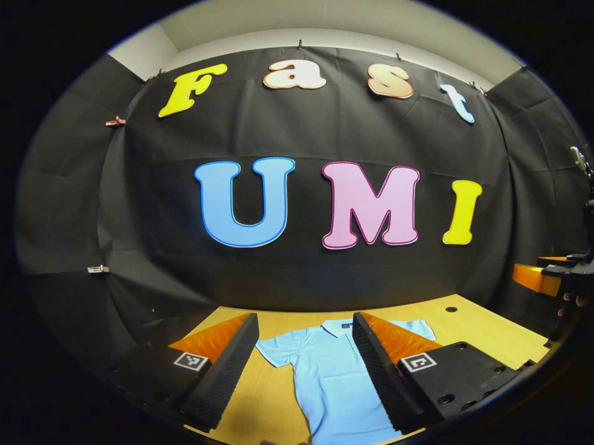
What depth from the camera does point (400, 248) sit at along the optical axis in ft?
2.048

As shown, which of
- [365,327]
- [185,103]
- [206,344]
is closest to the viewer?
[206,344]

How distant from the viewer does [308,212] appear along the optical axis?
2.019 ft

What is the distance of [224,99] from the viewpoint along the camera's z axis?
22.12 inches

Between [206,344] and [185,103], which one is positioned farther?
[185,103]

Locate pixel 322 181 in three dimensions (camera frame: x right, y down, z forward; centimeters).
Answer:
(7.9, -14.6, 60.1)

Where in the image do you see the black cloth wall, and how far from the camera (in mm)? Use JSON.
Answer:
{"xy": [308, 279], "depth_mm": 654}

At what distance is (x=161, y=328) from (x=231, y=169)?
764 mm

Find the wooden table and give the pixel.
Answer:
(482,337)

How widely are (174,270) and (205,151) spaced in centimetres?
51.2

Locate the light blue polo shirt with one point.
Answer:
(326,377)

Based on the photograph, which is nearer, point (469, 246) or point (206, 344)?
point (206, 344)

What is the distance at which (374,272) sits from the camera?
2.100 ft

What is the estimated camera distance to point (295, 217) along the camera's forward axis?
61.9 centimetres

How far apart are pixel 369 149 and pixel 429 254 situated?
49.6 centimetres

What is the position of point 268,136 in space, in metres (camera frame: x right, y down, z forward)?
(-0.094, -0.314, 0.581)

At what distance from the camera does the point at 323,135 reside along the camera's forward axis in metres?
0.581

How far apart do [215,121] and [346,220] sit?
59.9 cm

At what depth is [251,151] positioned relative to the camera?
587 millimetres

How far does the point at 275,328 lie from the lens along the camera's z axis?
0.582 metres
